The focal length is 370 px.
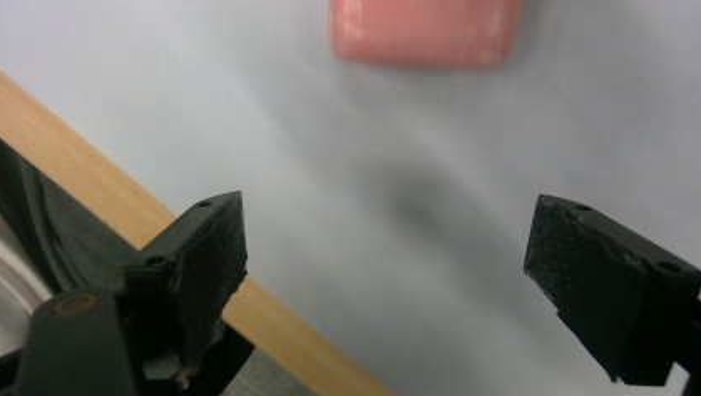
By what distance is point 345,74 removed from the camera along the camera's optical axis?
0.134 meters

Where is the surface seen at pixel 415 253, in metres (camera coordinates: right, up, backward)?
(0.028, -0.023, -0.154)

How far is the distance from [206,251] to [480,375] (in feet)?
0.493

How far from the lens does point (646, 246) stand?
0.069 m

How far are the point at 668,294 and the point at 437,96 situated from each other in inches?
3.61

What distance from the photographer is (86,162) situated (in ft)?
0.546

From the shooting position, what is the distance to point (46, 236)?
0.724 feet

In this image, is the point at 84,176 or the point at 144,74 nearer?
the point at 144,74

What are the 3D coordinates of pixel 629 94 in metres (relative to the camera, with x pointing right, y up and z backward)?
(0.097, 0.036, -0.125)

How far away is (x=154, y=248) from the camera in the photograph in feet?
0.225

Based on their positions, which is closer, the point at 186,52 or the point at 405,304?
the point at 186,52

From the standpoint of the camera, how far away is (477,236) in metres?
0.148

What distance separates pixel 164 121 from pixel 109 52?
32 mm

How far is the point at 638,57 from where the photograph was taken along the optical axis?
12.1cm

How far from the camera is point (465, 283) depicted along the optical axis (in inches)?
6.14

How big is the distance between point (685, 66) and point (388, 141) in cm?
10.1

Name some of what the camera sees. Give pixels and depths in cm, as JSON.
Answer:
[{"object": "soap", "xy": [425, 29], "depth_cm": 10.0}]

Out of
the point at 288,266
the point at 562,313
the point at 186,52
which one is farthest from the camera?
the point at 288,266
